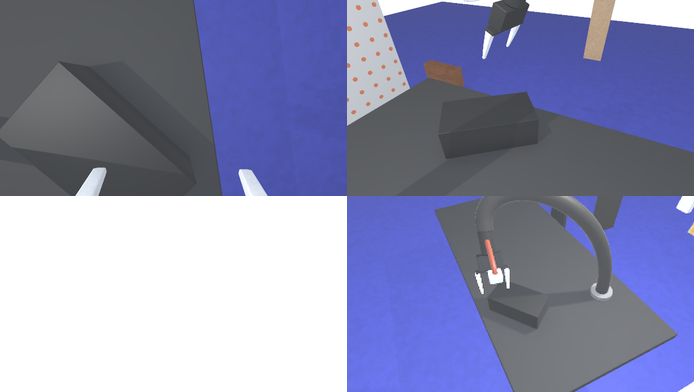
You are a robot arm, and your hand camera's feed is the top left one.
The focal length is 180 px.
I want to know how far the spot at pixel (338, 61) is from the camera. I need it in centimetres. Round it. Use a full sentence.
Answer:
The camera sees the spot at pixel (338, 61) at a depth of 106 cm.
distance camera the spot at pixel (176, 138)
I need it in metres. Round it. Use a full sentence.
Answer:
From the viewpoint of this photo, the spot at pixel (176, 138) is 0.29 m away.
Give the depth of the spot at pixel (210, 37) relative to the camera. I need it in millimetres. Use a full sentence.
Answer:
From where the picture was taken, the spot at pixel (210, 37) is about 1034 mm away.
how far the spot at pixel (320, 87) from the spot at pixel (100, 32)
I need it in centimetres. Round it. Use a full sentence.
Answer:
The direct distance between the spot at pixel (320, 87) and the spot at pixel (100, 32) works out to 125 cm.
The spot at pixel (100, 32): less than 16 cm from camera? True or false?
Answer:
False.
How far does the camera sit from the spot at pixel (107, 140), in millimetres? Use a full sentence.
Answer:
Seen from the camera, the spot at pixel (107, 140) lies at a depth of 212 mm.
